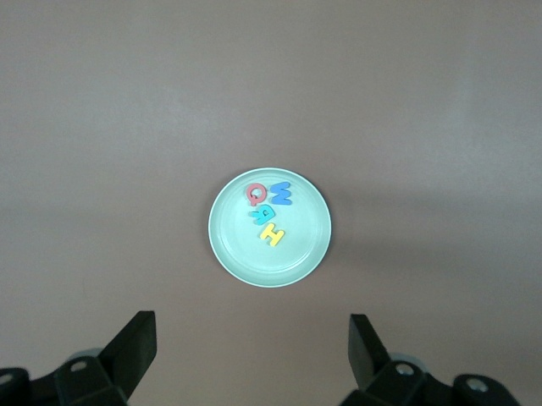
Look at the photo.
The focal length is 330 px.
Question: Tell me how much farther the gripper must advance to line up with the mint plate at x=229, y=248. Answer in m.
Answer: 0.390

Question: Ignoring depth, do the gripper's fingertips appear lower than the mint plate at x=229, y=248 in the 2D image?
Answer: yes

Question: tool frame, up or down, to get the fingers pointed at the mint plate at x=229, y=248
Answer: down

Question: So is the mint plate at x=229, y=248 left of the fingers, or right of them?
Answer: left

